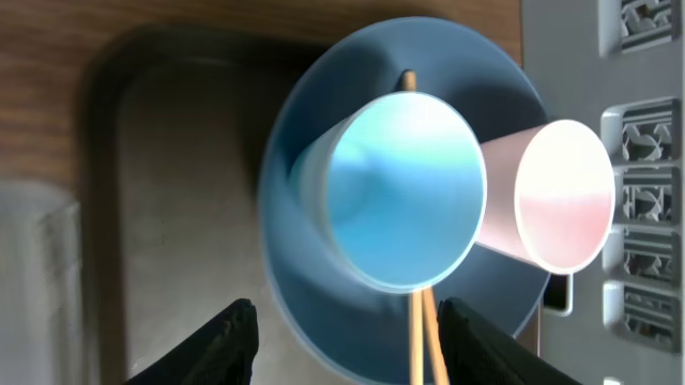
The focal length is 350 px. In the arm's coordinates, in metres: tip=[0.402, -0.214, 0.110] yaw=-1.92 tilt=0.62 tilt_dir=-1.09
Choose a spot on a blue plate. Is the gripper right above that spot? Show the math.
Blue plate: at (346, 319)
Where the gripper would land: (275, 264)
Offset right in the picture ≈ 0.049 m
Offset up in the picture ≈ -0.042 m
Picture right, in the arm's axes = (cos(yaw), sin(yaw)) = (cos(-1.92), sin(-1.92)) = (-0.342, -0.940)
Picture up, in the arm's axes = (-sin(yaw), cos(yaw)) = (0.940, -0.342)
Move = offset right × picture right + offset up × picture up = 0.049 × (-0.342, -0.940) + (-0.042) × (0.940, -0.342) = (-0.056, -0.032) m
New position = tip + move = (0.402, -0.214) + (-0.056, -0.032) = (0.346, -0.246) m
Length of the move = √((-0.056)² + (-0.032)²) = 0.064 m
Lined up (within 0.02 m)? 0.064 ≥ 0.02, so no
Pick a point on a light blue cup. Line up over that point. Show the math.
Light blue cup: at (358, 188)
Where the gripper would land: (275, 264)
Offset right in the picture ≈ 0.060 m
Offset up in the picture ≈ 0.036 m
Picture right, in the arm's axes = (cos(yaw), sin(yaw)) = (cos(-1.92), sin(-1.92)) = (-0.342, -0.940)
Picture up, in the arm's axes = (-sin(yaw), cos(yaw)) = (0.940, -0.342)
Move = offset right × picture right + offset up × picture up = 0.060 × (-0.342, -0.940) + 0.036 × (0.940, -0.342) = (0.013, -0.069) m
New position = tip + move = (0.402, -0.214) + (0.013, -0.069) = (0.415, -0.283) m
Length of the move = √(0.013² + (-0.069)²) = 0.070 m
Already lined up (within 0.02 m)? 0.070 ≥ 0.02, so no
